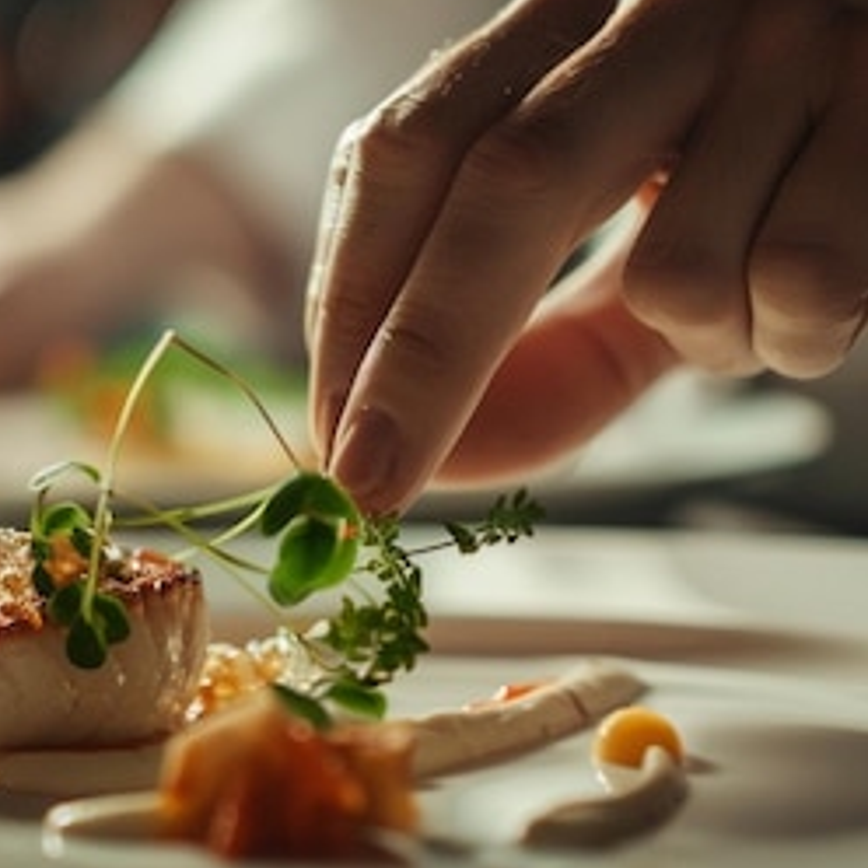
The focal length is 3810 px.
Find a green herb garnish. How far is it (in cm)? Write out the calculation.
Position in the image: (281, 582)
Edge pixels: (29, 512), (530, 533)
Apparent size = √((530 − 29)² + (533 − 512)²) = 501 px
Actual size ≈ 7.0 cm
Depth = focal length × actual size ÷ apparent size = 3810 × 7.0 ÷ 501 = 53.2 cm
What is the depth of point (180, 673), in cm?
55.2
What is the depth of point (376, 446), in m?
0.518
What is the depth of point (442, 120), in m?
0.537
